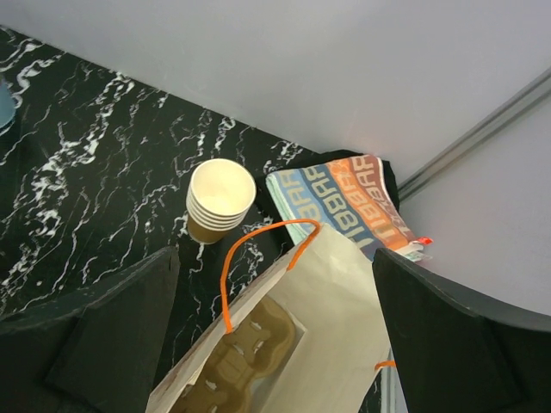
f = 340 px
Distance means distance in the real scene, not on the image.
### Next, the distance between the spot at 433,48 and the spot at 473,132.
7.4 inches.

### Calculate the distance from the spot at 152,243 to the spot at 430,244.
19.7 inches.

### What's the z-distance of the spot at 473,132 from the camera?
24.0 inches.

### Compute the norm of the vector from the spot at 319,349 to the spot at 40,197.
18.0 inches.

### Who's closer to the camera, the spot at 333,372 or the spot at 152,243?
The spot at 333,372.

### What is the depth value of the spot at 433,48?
20.0 inches.

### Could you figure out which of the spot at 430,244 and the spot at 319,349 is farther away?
The spot at 430,244.

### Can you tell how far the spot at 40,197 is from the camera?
19.6 inches.

